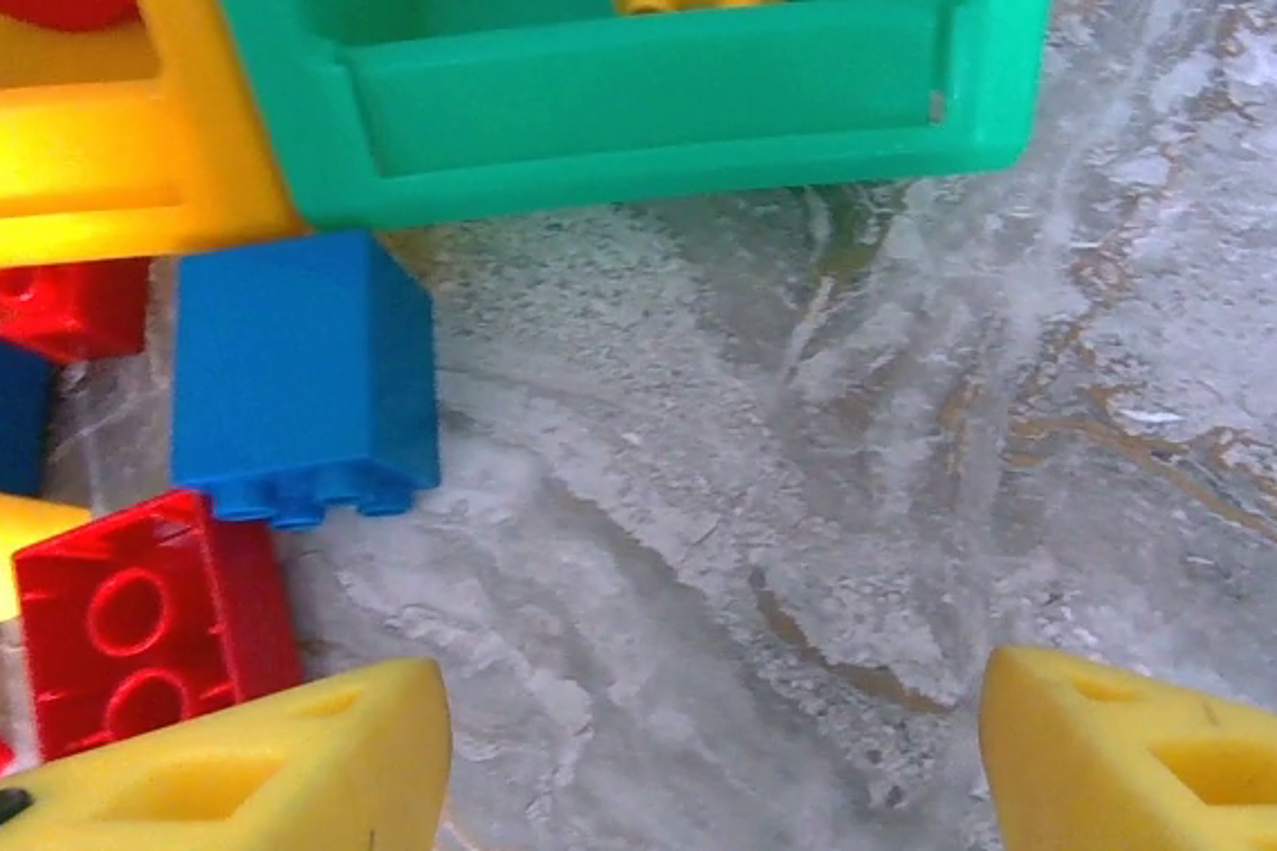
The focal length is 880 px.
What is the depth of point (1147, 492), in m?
0.155
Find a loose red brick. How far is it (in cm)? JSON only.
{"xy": [142, 620], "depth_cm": 14.0}
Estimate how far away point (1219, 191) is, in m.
0.170
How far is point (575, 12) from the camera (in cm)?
18.6
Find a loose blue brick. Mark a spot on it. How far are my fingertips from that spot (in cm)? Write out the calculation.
Where the fingertips would meet: at (715, 696), depth: about 9.3 cm
Loose blue brick: at (299, 376), depth: about 13.6 cm
Forward = object depth - fingertip depth = 13.6 - 9.3 = 4.3 cm
Right of the fingertips: about -6.4 cm
Down from the fingertips: about -3.4 cm
Total distance = sqrt(forward^2 + right^2 + down^2) = sqrt(4.3^2 + (-6.4)^2 + (-3.4)^2) = 8.4 cm
